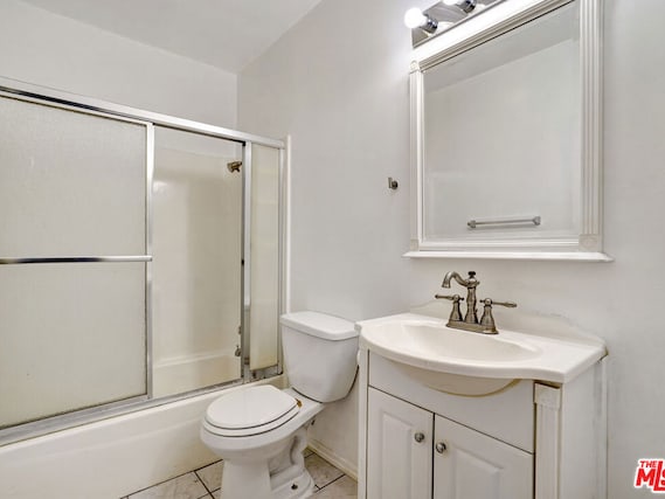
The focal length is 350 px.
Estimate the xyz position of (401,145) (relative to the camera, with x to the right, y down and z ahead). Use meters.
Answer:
(0.28, -0.43, 1.46)

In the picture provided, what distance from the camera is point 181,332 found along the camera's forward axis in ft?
7.81

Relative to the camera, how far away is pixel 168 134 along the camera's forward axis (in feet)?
7.21

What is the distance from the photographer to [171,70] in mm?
2343

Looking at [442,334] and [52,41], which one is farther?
[52,41]

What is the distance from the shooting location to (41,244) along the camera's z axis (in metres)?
1.39

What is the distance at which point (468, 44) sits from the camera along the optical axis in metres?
1.23

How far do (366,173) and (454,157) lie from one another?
0.43 metres

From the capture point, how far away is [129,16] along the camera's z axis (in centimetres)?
195

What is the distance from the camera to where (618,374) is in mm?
947

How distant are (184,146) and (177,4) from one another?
797mm

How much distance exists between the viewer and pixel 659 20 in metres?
0.89

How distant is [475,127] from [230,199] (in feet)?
5.10

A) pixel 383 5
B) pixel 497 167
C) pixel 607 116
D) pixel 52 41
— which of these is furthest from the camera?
pixel 52 41

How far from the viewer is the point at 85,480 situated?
1424 millimetres

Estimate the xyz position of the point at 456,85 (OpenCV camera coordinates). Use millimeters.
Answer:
(443, -589, 1277)

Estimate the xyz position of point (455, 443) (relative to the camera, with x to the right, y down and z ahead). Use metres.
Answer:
(0.31, 0.50, 0.91)

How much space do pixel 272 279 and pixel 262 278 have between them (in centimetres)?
7

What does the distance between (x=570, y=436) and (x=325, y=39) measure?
1933mm

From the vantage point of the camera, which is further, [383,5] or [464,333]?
[383,5]

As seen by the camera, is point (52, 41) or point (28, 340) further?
point (52, 41)

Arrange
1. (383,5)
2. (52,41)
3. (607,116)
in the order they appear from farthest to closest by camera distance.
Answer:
(52,41), (383,5), (607,116)

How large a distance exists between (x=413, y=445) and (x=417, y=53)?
4.54 ft
